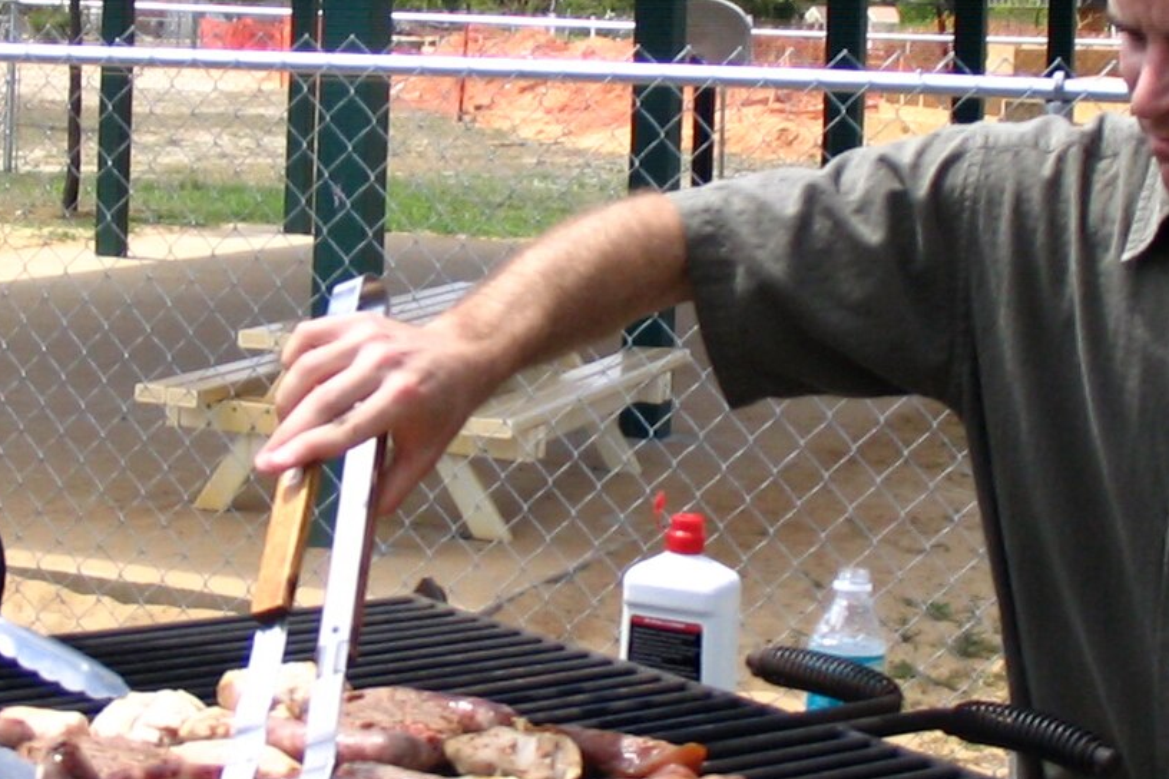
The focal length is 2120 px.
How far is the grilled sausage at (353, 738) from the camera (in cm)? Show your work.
Edges: (267, 735), (442, 756)
Real size ≈ 18.4 cm
Size in the image = √((442 − 267)² + (756 − 735)²) = 176 px
Depth = focal length × real size / size in the image = 2120 × 18.4 / 176 = 221.6 cm
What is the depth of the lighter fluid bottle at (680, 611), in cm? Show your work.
Edges: (691, 510), (691, 680)
Real size ≈ 24.6 cm
Size in the image = 680 − 510 = 170 px
Depth = focal length × real size / size in the image = 2120 × 24.6 / 170 = 306.8 cm
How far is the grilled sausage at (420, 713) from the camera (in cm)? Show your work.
Edges: (345, 700), (516, 724)
Real size ≈ 18.9 cm
Size in the image = √((516 − 345)² + (724 − 700)²) = 173 px
Depth = focal length × real size / size in the image = 2120 × 18.9 / 173 = 231.6 cm
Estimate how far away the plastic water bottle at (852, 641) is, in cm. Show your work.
Edges: (839, 570), (830, 703)
Real size ≈ 20.7 cm
Size in the image = √((839 − 830)² + (703 − 570)²) = 133 px
Depth = focal length × real size / size in the image = 2120 × 20.7 / 133 = 330.0 cm
